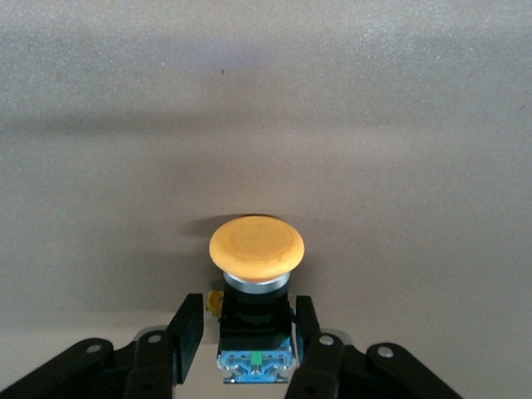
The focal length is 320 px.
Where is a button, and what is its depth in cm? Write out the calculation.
Location: (254, 249)
Opposite edges: (209, 248), (304, 248)
Size in pixels = 304 − 209 = 95 px
Actual size ≈ 3.9 cm
Distance = focal length × actual size / size in pixels = 320 × 3.9 / 95 = 13.1 cm
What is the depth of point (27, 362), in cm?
17.9
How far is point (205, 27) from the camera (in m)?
0.11
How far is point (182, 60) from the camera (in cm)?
11.8
